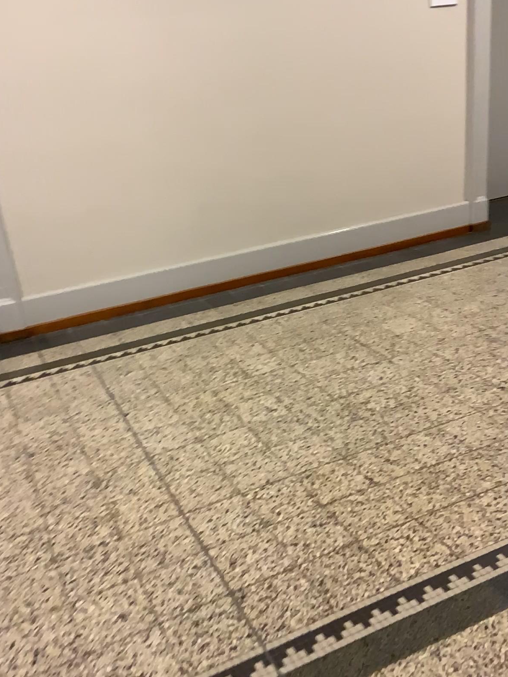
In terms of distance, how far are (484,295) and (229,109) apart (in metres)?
1.83

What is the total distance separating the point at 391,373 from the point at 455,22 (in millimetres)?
2807

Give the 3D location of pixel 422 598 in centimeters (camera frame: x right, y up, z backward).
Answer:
(44, -67, -178)

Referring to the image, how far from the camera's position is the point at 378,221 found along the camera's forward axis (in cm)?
475

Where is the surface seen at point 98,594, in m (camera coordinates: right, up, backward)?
(-0.43, -0.71, -1.92)

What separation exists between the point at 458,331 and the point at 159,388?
1487 millimetres

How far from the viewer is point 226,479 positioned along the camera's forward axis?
2.38 m

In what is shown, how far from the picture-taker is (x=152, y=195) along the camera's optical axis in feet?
13.2

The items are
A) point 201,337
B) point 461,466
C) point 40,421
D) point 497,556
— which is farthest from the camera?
point 201,337

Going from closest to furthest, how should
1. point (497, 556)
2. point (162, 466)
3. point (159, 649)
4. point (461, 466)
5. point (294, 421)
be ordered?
point (159, 649) < point (497, 556) < point (461, 466) < point (162, 466) < point (294, 421)

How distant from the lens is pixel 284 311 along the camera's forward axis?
385cm

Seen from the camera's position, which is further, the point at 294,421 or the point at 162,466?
the point at 294,421

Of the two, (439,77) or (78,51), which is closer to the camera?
(78,51)

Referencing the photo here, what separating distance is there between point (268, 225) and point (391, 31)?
146cm

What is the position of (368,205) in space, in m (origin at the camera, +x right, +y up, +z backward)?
(0.79, 0.91, -4.69)

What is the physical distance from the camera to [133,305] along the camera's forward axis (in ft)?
13.6

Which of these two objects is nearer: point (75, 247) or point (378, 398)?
point (378, 398)

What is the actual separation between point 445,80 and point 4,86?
2.86 metres

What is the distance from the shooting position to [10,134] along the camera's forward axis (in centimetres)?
361

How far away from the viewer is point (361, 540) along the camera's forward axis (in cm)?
202

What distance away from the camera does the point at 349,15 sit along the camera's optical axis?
4205 millimetres

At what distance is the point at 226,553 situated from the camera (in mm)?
2021

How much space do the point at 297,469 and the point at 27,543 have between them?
914 millimetres
